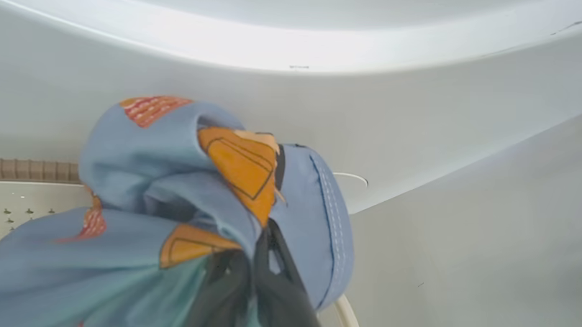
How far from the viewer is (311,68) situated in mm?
183

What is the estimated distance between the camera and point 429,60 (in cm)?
19.0

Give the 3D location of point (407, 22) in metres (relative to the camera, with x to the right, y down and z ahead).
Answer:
(0.057, -0.069, 0.179)

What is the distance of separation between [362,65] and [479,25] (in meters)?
0.06

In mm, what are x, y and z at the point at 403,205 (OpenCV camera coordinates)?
(161, 61, 531)

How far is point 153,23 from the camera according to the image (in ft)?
0.50

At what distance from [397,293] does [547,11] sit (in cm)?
37.0

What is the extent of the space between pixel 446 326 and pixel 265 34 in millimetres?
471

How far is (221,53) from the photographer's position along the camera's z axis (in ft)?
0.55

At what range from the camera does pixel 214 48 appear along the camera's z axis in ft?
0.54

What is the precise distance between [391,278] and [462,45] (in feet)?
1.15

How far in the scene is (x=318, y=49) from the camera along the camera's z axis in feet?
0.59

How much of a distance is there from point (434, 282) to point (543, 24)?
402mm

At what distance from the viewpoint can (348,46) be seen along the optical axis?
18.2cm

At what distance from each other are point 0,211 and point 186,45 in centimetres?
17.1

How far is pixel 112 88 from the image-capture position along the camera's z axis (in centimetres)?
17.6

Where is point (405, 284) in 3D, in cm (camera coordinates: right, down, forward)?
(14.7, 15.8, 47.3)

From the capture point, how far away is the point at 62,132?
208 millimetres
